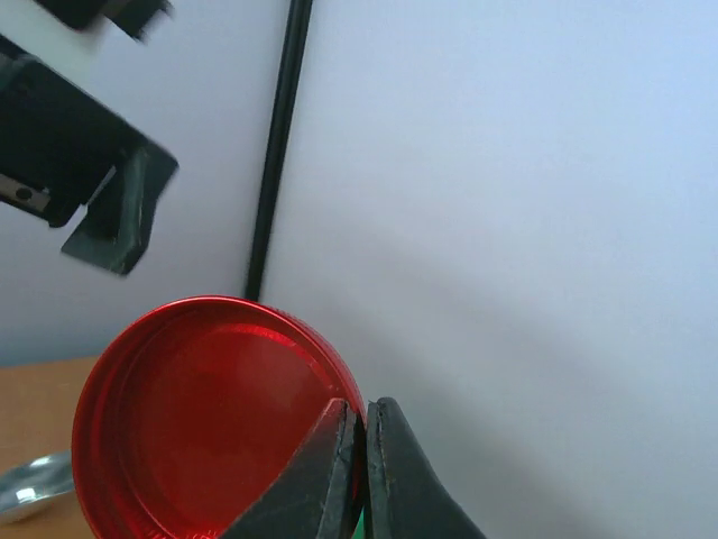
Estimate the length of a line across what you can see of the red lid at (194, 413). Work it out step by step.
True size ≈ 5.9 cm
Opposite edges: (82, 506), (302, 324)
Size in the image = √((302 − 82)² + (506 − 324)²) = 286 px
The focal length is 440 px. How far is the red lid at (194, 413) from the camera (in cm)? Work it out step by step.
Depth = focal length × true size ÷ size in the image = 440 × 5.9 ÷ 286 = 9.1 cm
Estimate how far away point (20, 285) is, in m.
0.69
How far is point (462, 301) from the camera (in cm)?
52.3
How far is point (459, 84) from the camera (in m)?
0.51
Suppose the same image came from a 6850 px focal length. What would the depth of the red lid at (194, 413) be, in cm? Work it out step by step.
Depth = focal length × true size ÷ size in the image = 6850 × 5.9 ÷ 286 = 141.3 cm
